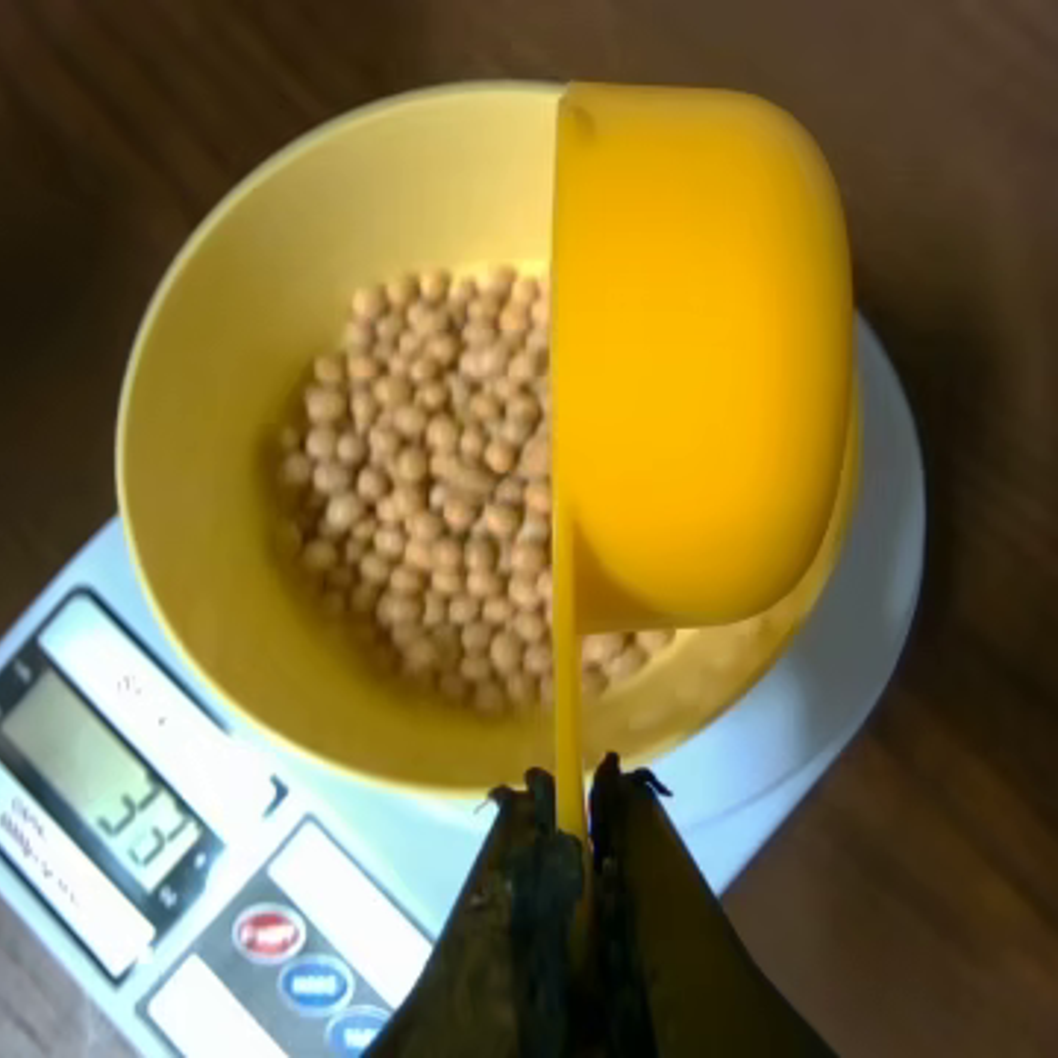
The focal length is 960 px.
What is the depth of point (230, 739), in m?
0.205
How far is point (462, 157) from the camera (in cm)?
17.5
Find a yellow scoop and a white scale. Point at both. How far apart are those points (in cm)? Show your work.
Yellow scoop: at (697, 224), depth ≈ 9.5 cm
White scale: at (236, 883), depth ≈ 20.0 cm
Gap in the image plane ≈ 13.3 cm
Depth gap = 20.0 - 9.5 = 10.5 cm
Distance = √(gap in the image plane² + depth gap²) = √(13.3² + 10.5²) = 16.9 cm
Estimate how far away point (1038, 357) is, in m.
0.238
